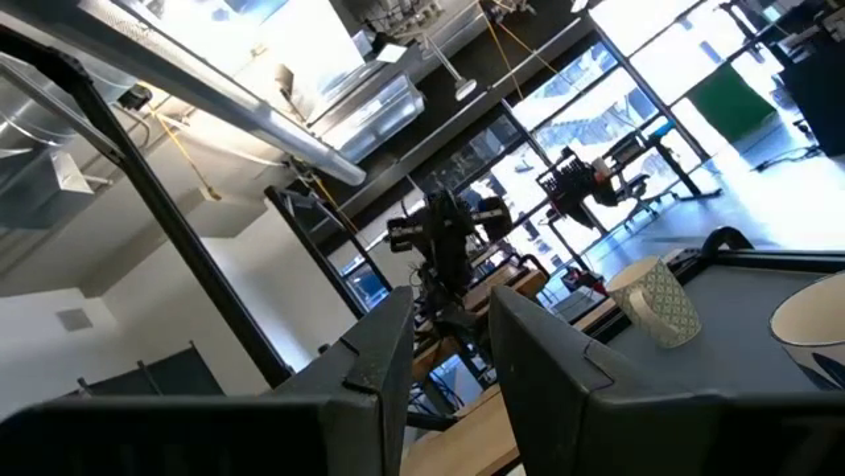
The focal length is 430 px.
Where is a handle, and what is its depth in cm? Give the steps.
Location: (658, 324)
Edges: (631, 291), (670, 337)
Apparent span = sqrt((670 - 631)^2 + (337 - 291)^2) = 60 px
True span ≈ 7.9 cm
Distance = focal length * true span / apparent span = 430 * 7.9 / 60 = 56.6 cm
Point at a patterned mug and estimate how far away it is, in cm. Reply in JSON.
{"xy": [643, 290], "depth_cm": 57.3}
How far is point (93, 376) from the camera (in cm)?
305.8
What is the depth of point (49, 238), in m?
2.768
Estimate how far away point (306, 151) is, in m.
3.177
